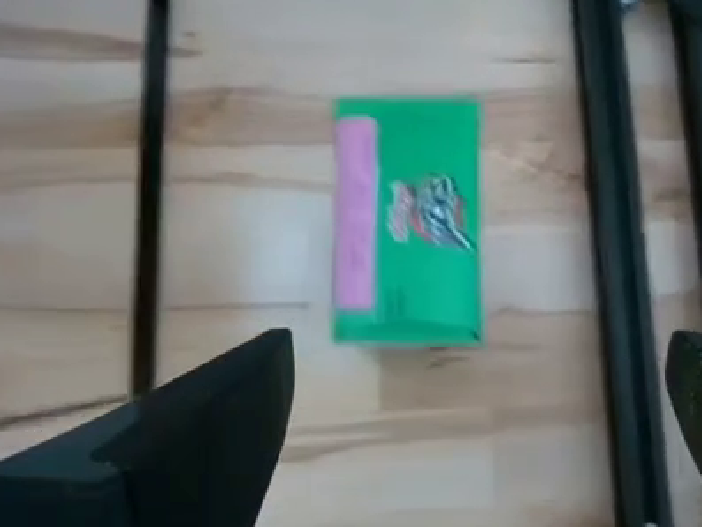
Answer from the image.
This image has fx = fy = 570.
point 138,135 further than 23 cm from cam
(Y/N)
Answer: Y
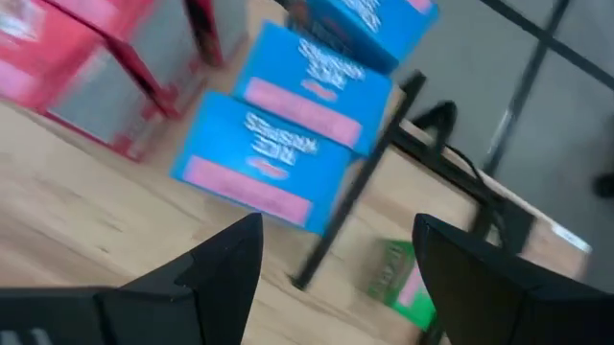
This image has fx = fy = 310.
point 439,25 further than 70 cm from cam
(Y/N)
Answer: Y
